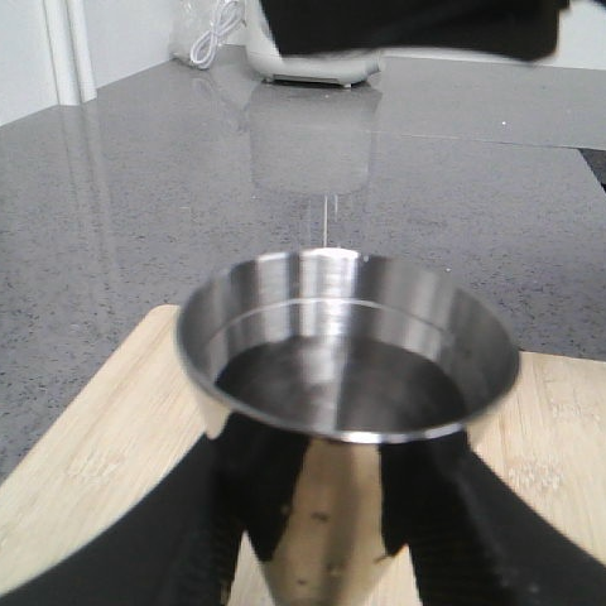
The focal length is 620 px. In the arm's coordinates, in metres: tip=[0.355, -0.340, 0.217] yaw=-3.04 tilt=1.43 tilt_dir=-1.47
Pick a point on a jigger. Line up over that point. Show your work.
Jigger: at (332, 359)
Spot straight below the gripper: (329, 455)
Gap right in the picture ≈ 0.000 m
Gap up in the picture ≈ 0.000 m
Picture right, in the arm's axes = (cos(yaw), sin(yaw)) = (cos(-3.04), sin(-3.04)) = (-0.995, -0.101)
Picture up, in the arm's axes = (-sin(yaw), cos(yaw)) = (0.101, -0.995)
Move = gap right * picture right + gap up * picture up = 0.000 * (-0.995, -0.101) + 0.000 * (0.101, -0.995) = (0.000, 0.000) m
Target = tip + move = (0.355, -0.340) + (0.000, 0.000) = (0.355, -0.340) m
Length of the move = sqrt(0.000^2 + 0.000^2) = 0.000 m
Lined up before moving (within 0.02 m)? 0.000 < 0.02, so yes
